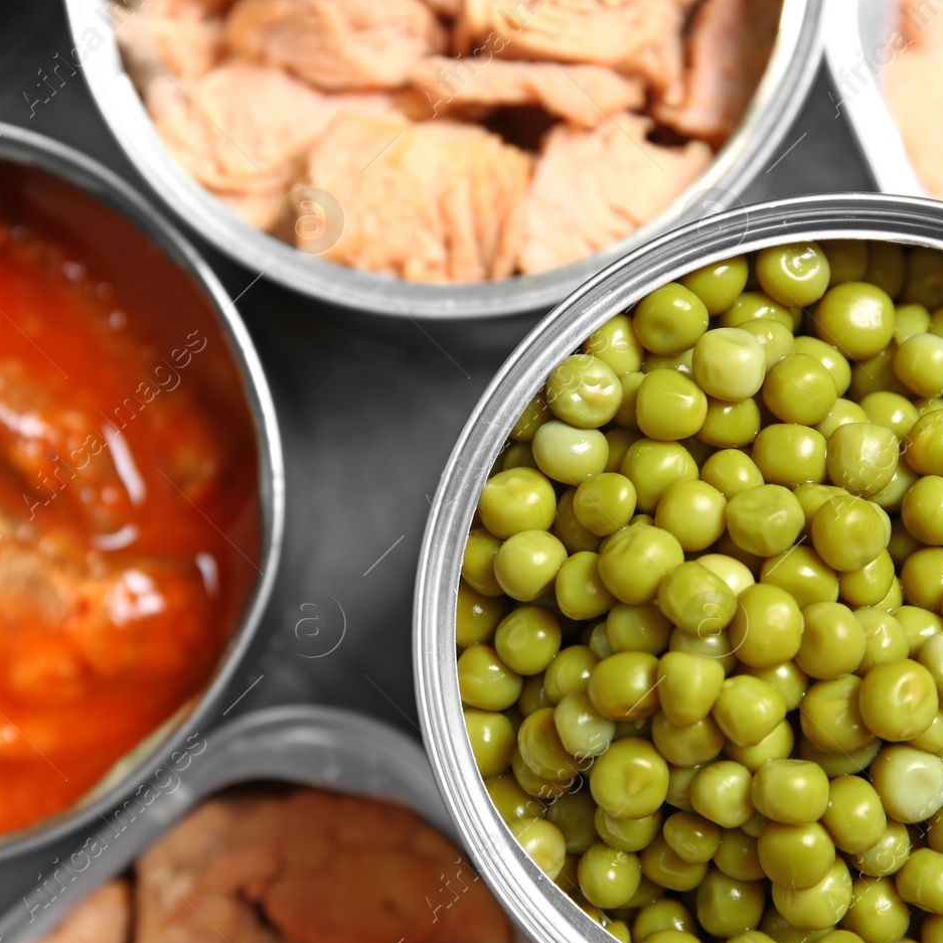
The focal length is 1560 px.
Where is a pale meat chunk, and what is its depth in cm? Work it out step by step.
Location: (245, 131)
Endpoints: (155, 123), (376, 109)
Span in the image = sqrt((376 - 155)^2 + (123 - 109)^2) = 221 px
Physical span ≈ 2.4 cm
Distance from the camera = focal length * physical span / span in the image = 1560 * 2.4 / 221 = 16.9 cm
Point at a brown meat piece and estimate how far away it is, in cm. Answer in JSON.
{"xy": [35, 584], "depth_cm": 16.4}
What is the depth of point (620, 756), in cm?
13.5
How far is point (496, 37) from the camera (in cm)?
16.8
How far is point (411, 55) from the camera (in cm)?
16.9
